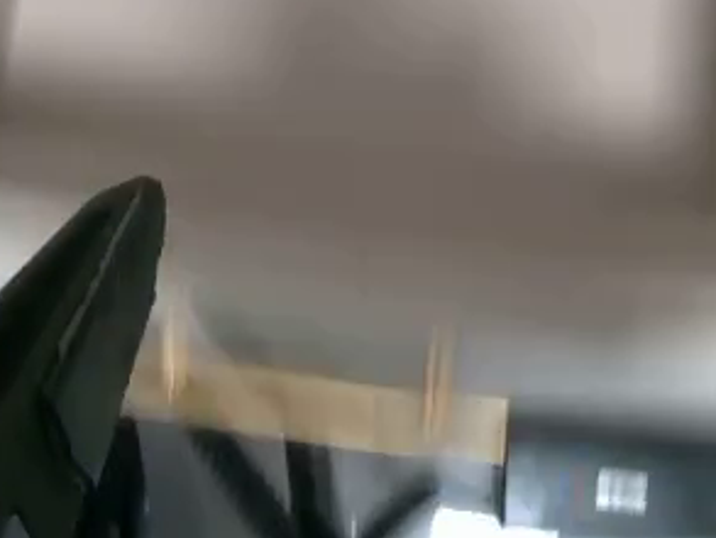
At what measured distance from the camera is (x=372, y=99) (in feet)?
1.232

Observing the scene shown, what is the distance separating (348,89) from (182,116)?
0.261ft

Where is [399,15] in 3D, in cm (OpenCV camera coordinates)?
(2.0, -12.1, 37.4)

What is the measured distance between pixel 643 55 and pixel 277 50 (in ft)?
0.576

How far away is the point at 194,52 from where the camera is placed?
0.379 metres

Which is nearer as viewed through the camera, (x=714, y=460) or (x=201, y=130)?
(x=201, y=130)

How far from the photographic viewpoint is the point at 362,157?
375mm

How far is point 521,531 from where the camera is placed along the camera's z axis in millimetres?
725

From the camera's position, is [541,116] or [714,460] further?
[714,460]

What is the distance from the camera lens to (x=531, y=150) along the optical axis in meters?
0.372

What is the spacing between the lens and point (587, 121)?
37.1 centimetres

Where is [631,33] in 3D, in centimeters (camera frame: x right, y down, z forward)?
(13.2, -11.3, 36.9)

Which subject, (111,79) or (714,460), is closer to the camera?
(111,79)

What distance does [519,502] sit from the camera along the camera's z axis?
72.2 cm

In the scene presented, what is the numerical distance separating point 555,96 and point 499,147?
1.45 inches

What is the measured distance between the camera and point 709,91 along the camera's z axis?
36.7 centimetres

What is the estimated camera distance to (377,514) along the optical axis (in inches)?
30.40

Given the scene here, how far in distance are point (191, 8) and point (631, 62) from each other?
0.695 ft

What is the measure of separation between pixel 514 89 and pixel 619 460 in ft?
1.506

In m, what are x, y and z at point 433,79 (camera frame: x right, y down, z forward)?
(0.036, -0.090, 0.374)

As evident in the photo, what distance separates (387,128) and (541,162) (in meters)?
0.075
